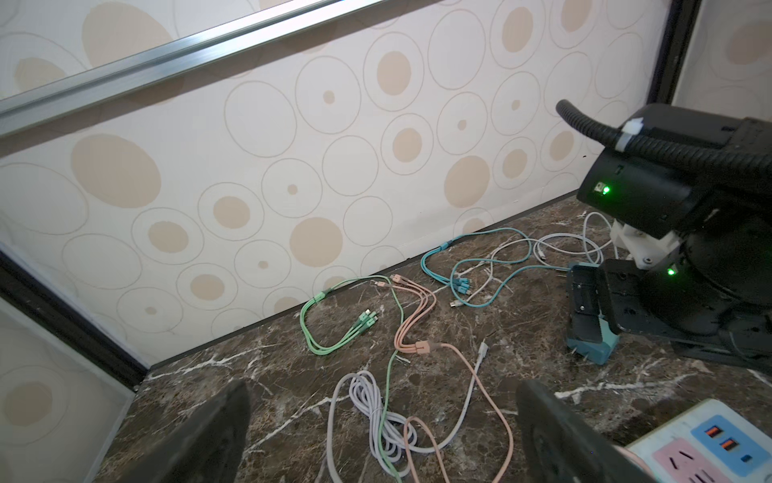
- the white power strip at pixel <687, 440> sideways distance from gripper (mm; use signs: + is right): 271
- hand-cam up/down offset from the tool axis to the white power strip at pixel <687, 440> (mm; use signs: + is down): 164
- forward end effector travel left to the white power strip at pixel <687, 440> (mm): 74
